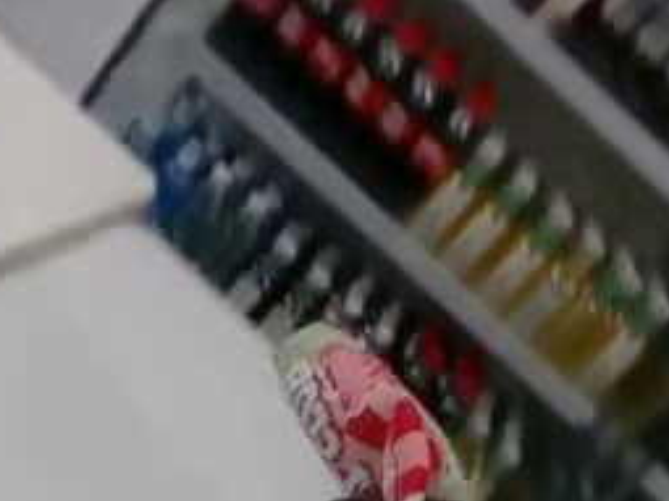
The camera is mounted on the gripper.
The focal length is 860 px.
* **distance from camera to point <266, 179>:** 5 ft
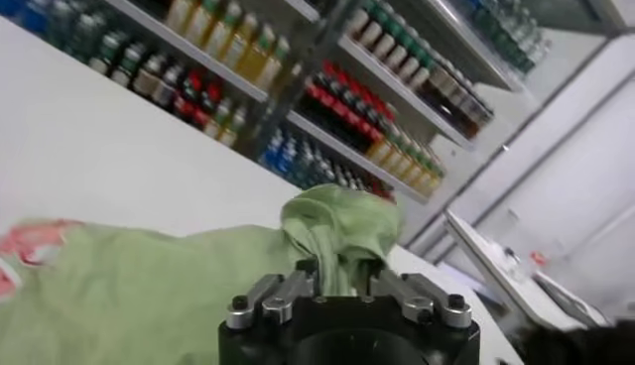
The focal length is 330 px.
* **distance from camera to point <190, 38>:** 4 ft
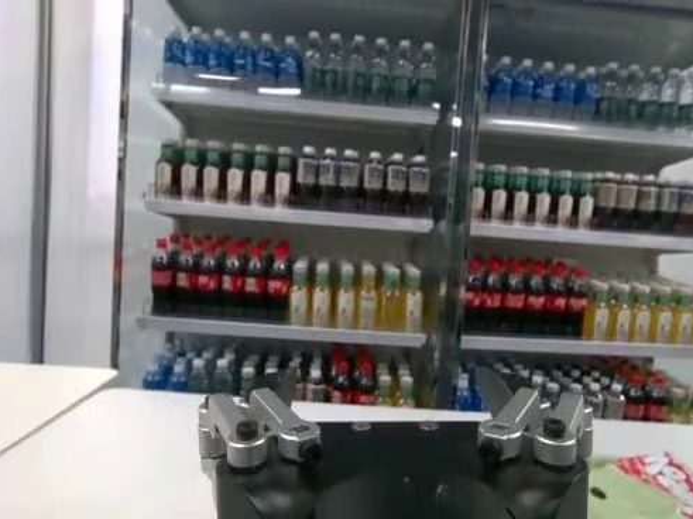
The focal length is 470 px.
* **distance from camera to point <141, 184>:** 5 ft
